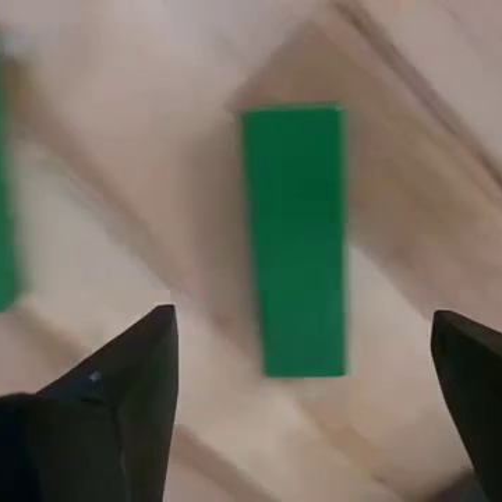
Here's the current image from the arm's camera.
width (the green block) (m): 0.027
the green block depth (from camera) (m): 0.125
